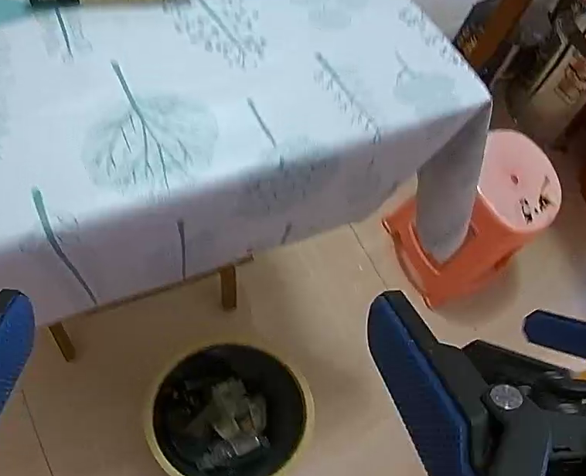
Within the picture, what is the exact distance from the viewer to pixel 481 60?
1222 mm

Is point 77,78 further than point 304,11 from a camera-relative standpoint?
No

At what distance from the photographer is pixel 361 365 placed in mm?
973

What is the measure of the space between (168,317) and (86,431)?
0.929 feet

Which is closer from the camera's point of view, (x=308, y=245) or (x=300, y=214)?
(x=300, y=214)

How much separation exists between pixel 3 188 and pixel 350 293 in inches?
33.12

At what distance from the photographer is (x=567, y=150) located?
143.7 centimetres

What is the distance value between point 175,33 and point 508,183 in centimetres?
74.1

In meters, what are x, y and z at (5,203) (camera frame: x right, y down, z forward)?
(-0.185, -0.018, 0.269)

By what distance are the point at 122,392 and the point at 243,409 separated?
0.757 ft

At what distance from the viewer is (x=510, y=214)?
0.84 m

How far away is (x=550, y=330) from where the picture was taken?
0.23 m

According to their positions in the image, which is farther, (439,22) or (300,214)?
(439,22)

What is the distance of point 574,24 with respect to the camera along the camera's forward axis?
3.717 feet

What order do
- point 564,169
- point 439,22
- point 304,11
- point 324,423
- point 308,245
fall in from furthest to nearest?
point 439,22 > point 564,169 > point 308,245 > point 324,423 > point 304,11

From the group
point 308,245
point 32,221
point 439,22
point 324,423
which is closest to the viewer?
point 32,221

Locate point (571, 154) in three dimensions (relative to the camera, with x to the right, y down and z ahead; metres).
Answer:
(0.986, -0.244, 1.438)

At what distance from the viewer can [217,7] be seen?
388mm

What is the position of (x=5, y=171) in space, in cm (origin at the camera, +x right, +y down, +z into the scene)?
(-19.3, -4.2, 27.7)

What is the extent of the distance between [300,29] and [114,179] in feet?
0.72

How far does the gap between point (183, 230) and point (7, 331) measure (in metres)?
0.25

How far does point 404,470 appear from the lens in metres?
0.90

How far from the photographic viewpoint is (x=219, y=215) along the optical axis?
345mm
